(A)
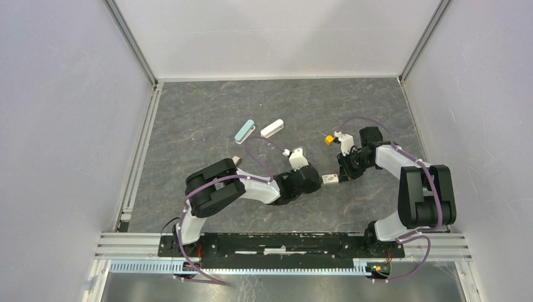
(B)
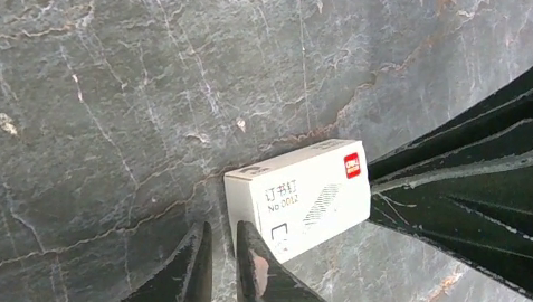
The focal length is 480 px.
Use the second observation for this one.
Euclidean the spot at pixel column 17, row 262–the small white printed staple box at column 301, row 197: 3.4 inches
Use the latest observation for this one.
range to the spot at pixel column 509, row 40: 12.0 inches
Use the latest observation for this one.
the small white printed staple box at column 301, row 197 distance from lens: 6.2 inches
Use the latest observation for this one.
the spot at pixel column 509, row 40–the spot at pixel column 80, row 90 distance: 10.7 inches
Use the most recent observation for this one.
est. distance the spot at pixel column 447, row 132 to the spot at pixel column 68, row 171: 4.9 inches
